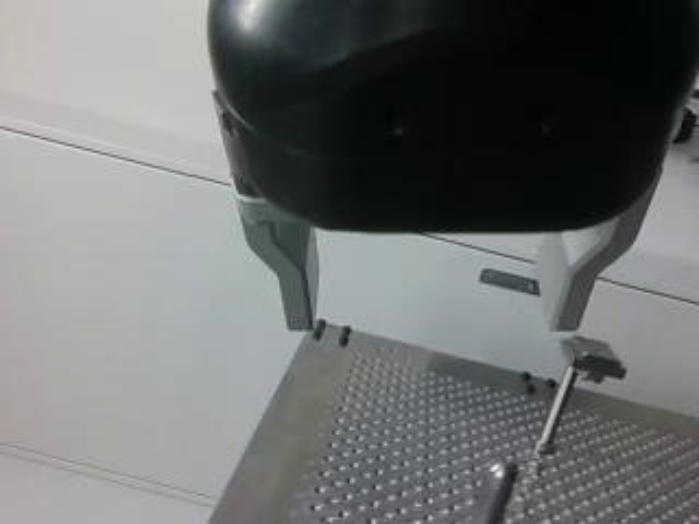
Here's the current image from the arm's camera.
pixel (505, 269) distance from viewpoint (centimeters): 117.5
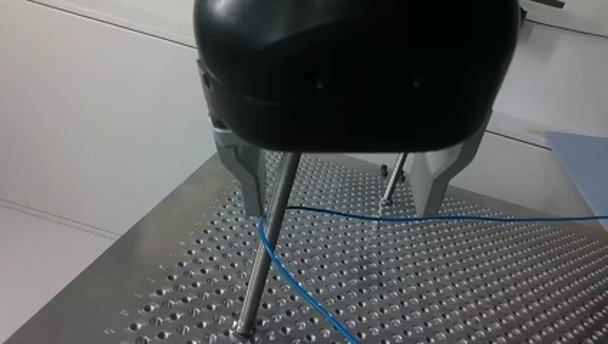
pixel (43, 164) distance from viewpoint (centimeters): 139.3
